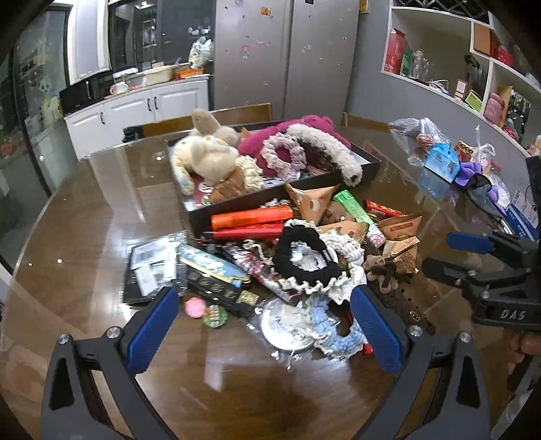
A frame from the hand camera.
[INFO] camera-to-spot at column 262, row 365 distance: 14 cm.
[INFO] the spot at column 418, row 125 depth value: 59 cm.
[INFO] the black packet at column 216, row 288 camera range: 17 cm.
[INFO] distance camera to the spot at column 274, row 115: 121 cm.
[INFO] straight-line distance the spot at column 313, row 255 to the black packet at column 216, row 288: 9 cm.
[INFO] sensor-to-spot at column 165, row 275 distance: 17 cm.
